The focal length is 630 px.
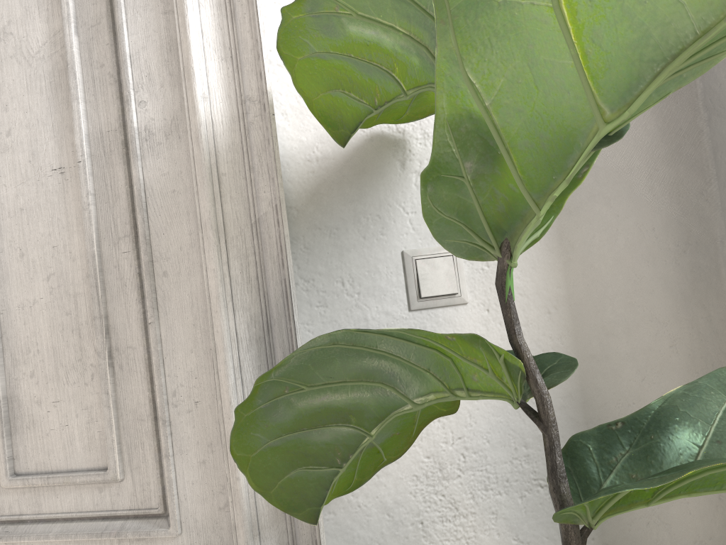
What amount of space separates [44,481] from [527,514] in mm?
663

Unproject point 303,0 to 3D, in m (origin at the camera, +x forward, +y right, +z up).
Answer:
(0.63, -0.06, 0.28)

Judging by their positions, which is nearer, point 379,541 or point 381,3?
point 381,3

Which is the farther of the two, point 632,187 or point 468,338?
point 632,187

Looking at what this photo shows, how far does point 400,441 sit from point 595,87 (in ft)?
1.63

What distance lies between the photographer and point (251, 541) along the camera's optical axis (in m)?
0.77

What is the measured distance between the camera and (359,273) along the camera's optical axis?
2.70ft

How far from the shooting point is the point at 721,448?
1.47 ft

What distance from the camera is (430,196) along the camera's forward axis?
0.48 metres

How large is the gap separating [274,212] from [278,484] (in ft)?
1.05

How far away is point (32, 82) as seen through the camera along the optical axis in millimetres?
904

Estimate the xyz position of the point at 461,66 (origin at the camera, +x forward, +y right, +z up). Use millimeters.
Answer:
(400, 63, 135)

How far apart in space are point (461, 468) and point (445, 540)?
0.09 meters

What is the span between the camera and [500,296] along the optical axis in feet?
1.53

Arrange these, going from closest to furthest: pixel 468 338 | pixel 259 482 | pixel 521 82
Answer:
pixel 521 82 → pixel 468 338 → pixel 259 482

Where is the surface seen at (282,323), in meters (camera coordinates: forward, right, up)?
(0.77, -0.10, -0.06)

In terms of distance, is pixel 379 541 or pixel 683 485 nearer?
pixel 683 485

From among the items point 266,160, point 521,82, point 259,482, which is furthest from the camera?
point 266,160

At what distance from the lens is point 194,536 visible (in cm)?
80

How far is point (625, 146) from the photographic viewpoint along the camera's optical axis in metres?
0.89

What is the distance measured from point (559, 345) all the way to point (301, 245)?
37cm

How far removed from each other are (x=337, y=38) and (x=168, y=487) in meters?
0.59

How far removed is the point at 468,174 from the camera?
46 centimetres
